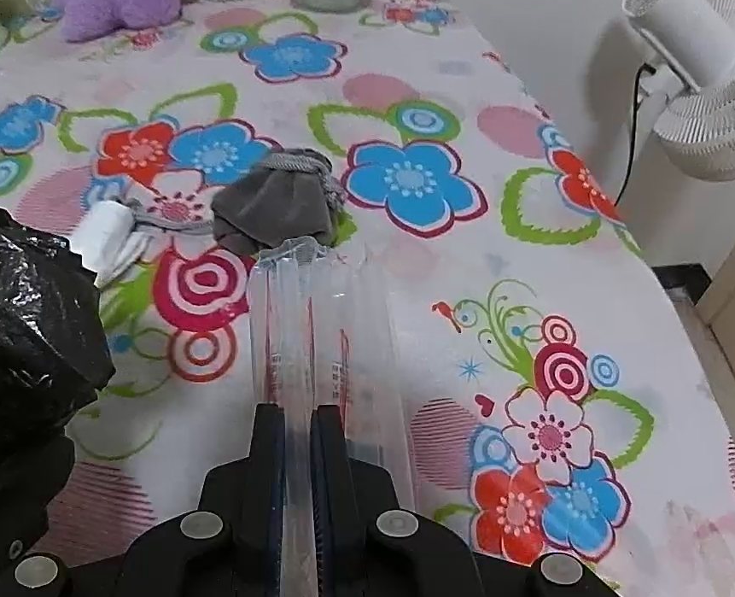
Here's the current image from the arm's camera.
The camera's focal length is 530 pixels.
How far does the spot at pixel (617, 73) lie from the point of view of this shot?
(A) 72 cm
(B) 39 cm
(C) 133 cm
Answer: (A) 72 cm
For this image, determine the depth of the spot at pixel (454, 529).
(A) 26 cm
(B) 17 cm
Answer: (B) 17 cm
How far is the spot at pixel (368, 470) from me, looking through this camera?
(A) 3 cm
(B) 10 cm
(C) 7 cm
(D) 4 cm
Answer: (B) 10 cm
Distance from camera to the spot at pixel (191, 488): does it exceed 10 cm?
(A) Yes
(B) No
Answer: (A) Yes
